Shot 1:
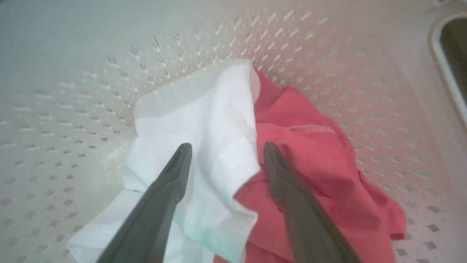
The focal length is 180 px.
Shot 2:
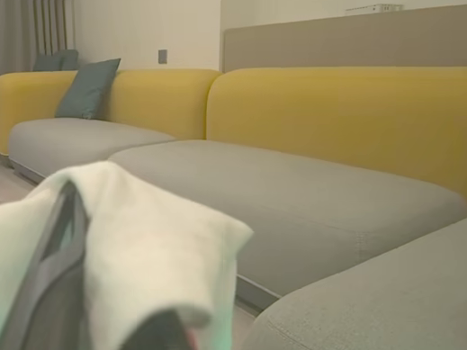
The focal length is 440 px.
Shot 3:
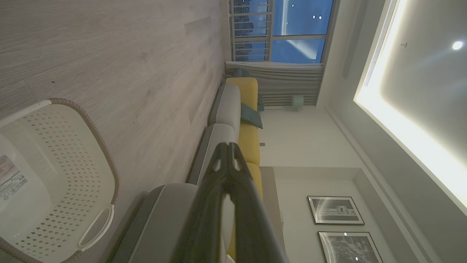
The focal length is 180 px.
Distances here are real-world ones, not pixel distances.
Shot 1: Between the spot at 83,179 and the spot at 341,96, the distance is 24.0 centimeters.
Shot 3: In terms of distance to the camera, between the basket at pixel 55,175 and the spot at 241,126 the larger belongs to the spot at 241,126.
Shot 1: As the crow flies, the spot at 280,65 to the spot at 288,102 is 3.3 centimeters.
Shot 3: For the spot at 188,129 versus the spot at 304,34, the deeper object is the spot at 304,34.
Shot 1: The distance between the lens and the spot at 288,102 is 14.5 centimeters.
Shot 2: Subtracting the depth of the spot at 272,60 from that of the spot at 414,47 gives -46.0 centimeters.
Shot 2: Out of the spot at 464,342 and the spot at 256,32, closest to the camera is the spot at 464,342.
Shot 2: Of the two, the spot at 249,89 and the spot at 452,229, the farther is the spot at 249,89.
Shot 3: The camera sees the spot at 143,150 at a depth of 85.7 centimeters.
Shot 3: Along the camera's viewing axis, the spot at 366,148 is 284.8 centimeters out.
